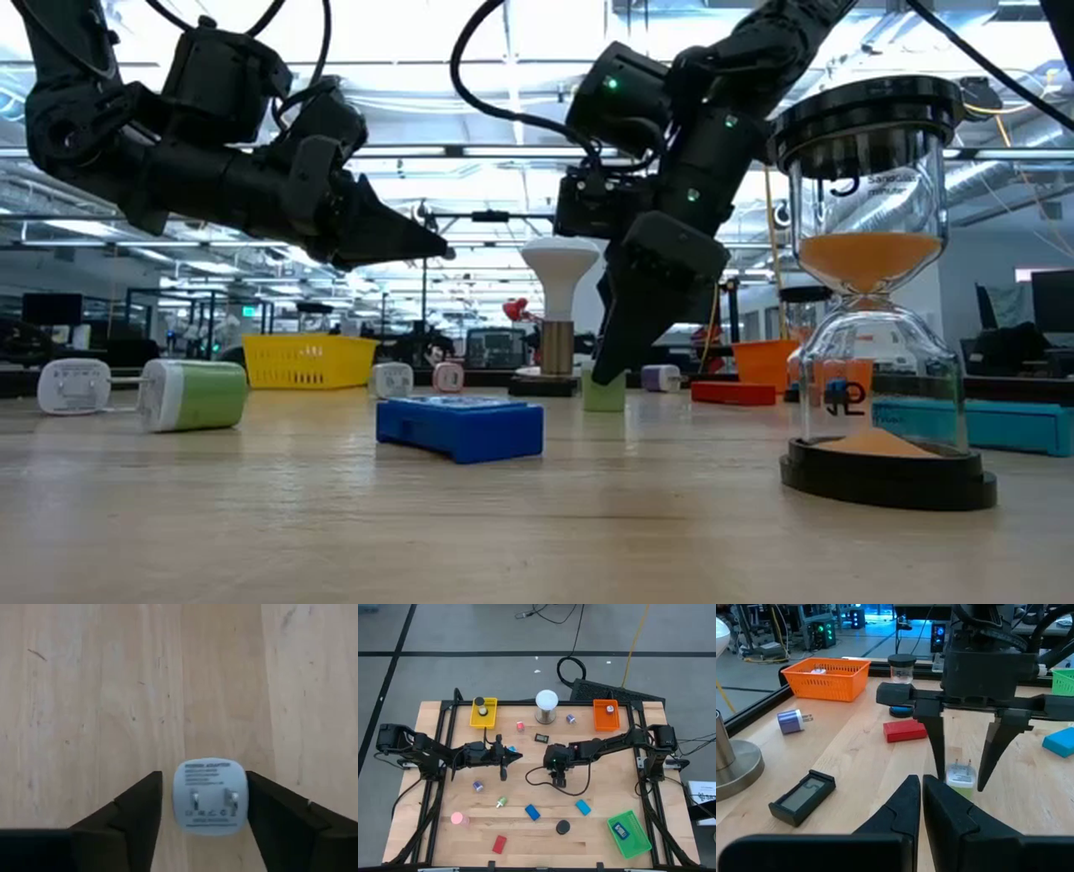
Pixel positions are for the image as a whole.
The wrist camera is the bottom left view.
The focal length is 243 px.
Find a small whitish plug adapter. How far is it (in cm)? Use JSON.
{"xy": [209, 792], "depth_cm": 9.9}
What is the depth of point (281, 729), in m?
0.130
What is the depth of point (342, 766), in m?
0.126
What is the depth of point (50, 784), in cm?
12.9
